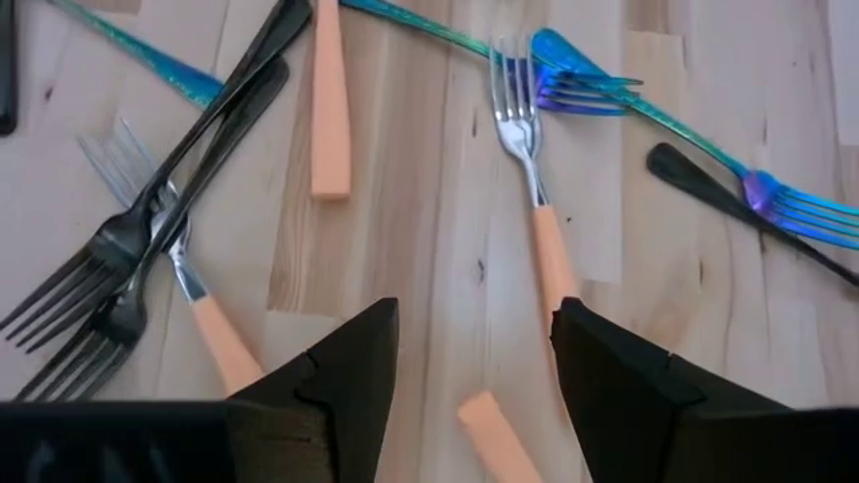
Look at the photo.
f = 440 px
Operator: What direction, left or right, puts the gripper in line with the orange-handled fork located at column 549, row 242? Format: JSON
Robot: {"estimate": "right"}
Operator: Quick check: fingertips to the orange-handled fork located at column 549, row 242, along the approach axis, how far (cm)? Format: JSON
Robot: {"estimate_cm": 10.6}
